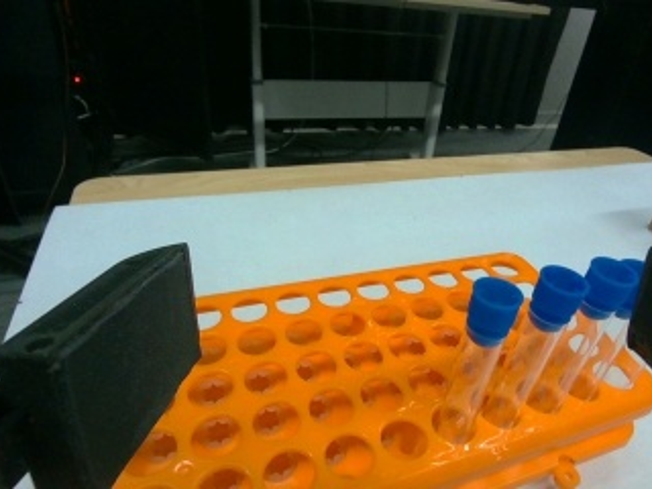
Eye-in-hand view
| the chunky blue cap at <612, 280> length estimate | 2.2 centimeters. |
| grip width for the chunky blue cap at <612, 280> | 1.5 centimeters. |
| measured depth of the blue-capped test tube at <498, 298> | 14.3 centimeters. |
